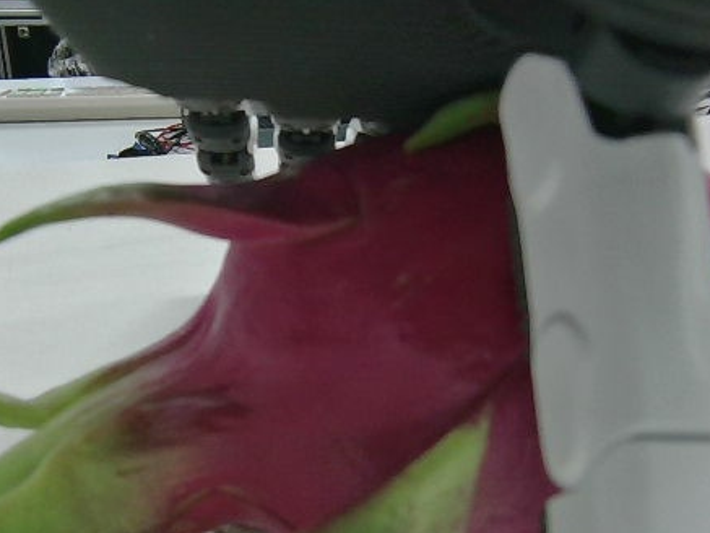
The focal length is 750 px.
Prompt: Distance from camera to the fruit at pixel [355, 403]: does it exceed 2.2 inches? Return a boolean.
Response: True

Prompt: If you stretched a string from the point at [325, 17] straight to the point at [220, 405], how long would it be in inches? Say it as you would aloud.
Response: Two inches.

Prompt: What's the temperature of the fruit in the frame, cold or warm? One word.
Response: Unknown

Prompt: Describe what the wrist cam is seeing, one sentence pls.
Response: A close-up of a dragon fruit with green-tipped scales next to grey and white robot hand parts, with a white surface and some wires behind.

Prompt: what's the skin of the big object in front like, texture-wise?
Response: smooth with leafy scales

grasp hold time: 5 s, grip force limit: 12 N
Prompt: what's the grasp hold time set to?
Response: 5 s

